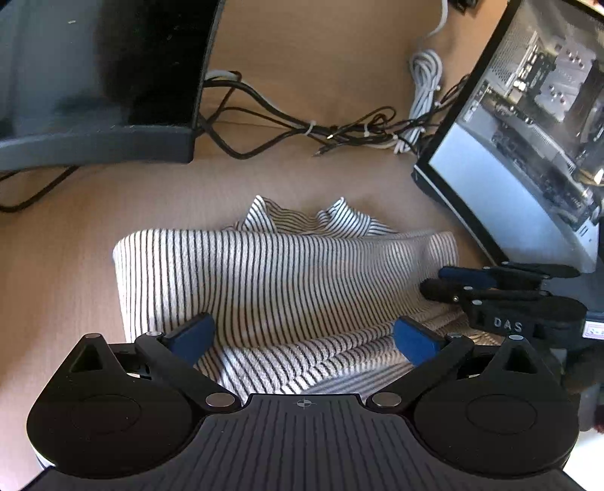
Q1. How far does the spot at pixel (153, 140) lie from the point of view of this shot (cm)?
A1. 10.5

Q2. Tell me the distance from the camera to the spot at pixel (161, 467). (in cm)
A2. 3.5

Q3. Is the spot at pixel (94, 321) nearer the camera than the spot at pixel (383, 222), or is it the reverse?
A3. spot at pixel (94, 321)

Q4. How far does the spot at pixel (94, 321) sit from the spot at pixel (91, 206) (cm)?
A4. 10.1

